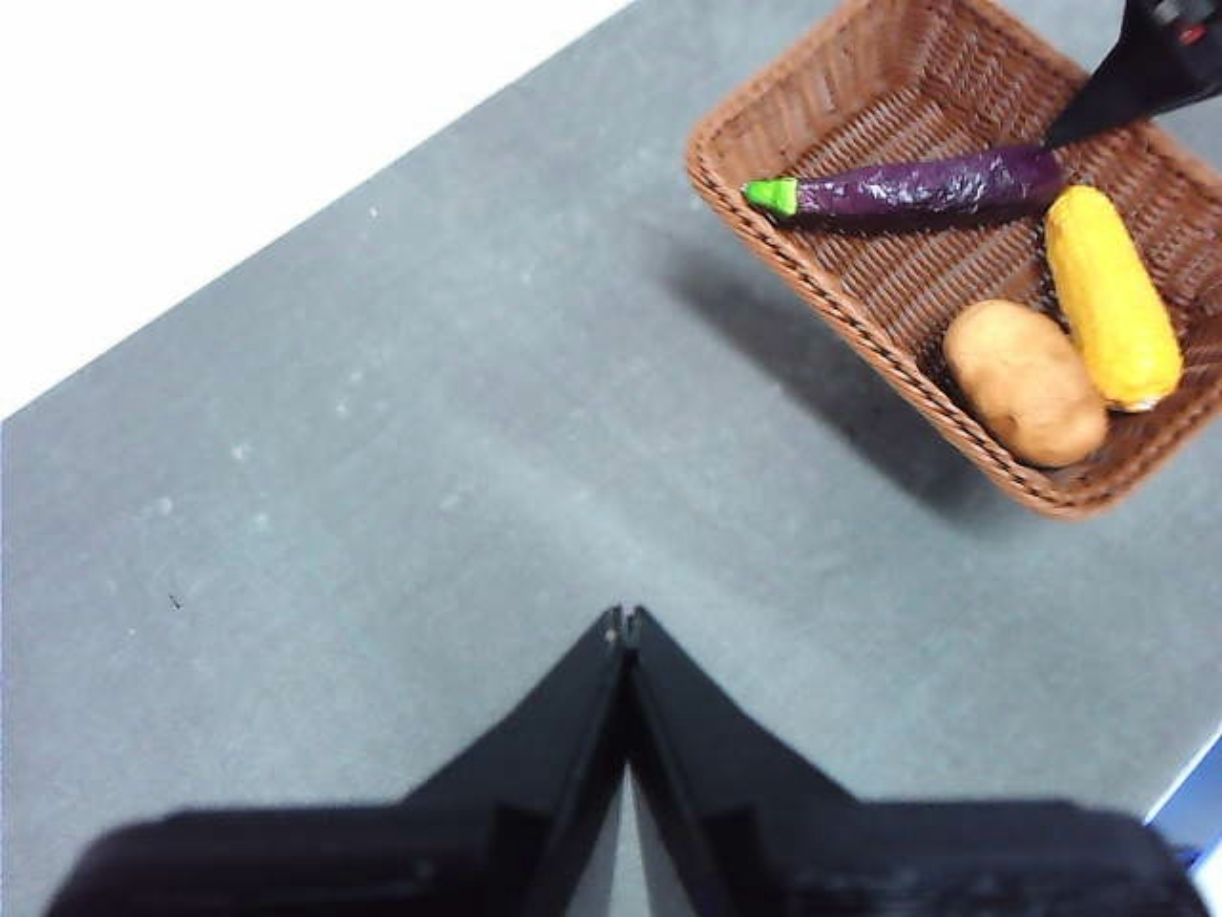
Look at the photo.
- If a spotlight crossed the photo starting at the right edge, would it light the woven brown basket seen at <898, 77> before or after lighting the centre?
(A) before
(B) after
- A
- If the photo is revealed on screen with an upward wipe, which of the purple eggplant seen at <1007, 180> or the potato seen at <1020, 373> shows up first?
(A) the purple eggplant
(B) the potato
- B
